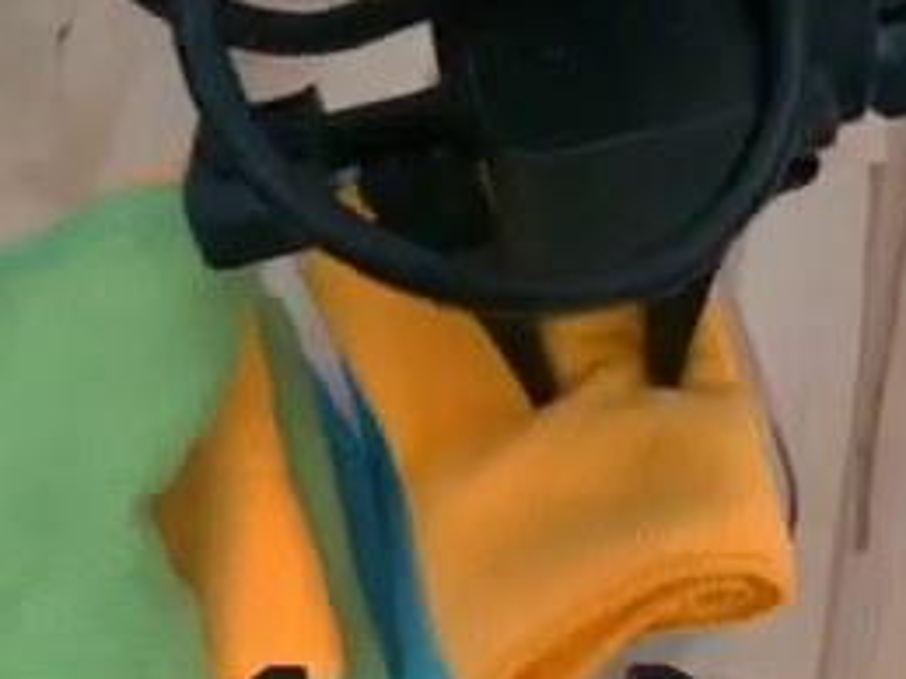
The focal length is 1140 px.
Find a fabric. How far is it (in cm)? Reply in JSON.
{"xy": [599, 526], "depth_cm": 28.5}
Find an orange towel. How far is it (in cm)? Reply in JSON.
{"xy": [225, 509], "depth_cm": 31.8}
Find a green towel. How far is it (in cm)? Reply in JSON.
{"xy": [1, 645], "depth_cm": 29.2}
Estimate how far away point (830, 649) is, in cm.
37.3
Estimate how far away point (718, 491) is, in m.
0.28
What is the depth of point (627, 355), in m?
0.30
